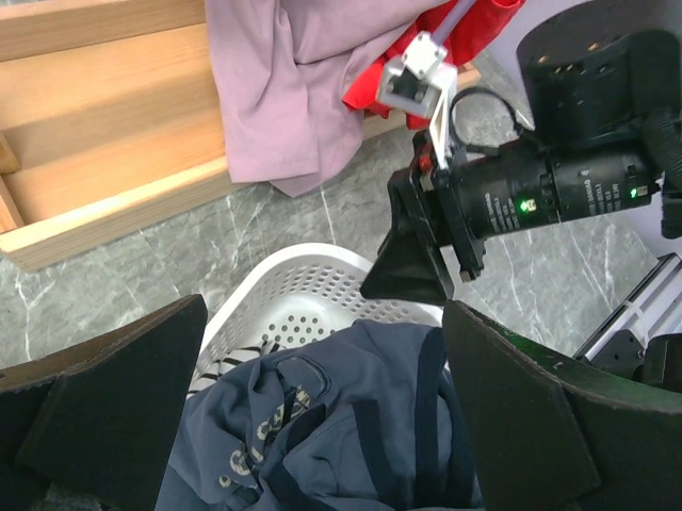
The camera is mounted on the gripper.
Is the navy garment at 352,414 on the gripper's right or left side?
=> Right
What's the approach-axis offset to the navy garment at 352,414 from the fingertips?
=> 1 cm
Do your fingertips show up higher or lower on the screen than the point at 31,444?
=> Higher
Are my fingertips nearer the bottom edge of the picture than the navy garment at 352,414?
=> No
